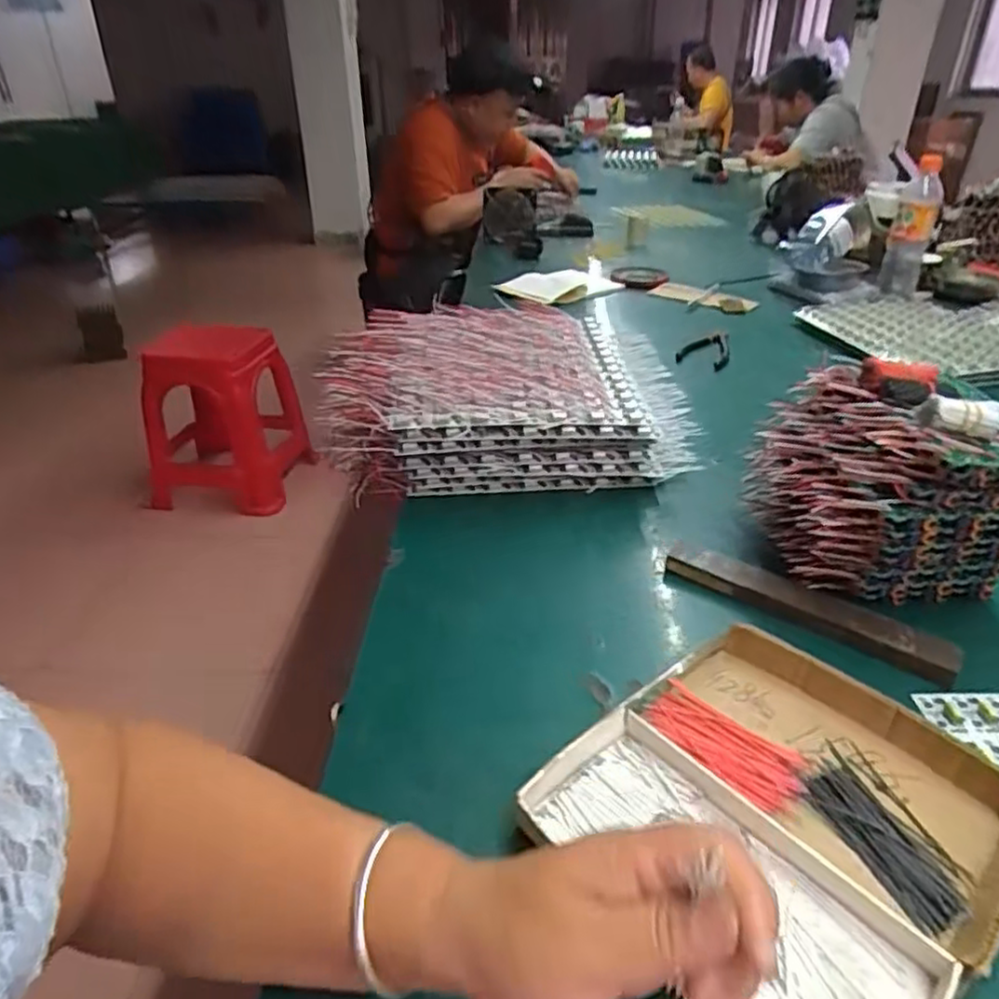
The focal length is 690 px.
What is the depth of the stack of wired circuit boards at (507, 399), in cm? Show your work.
Endpoints: (318, 407), (684, 394)
Actual size ~ 40.9 cm
Apparent size = sqrt((684 - 318)**2 + (407 - 394)**2) = 366 px
Distance = focal length * actual size / apparent size = 690 * 40.9 / 366 = 77.1 cm
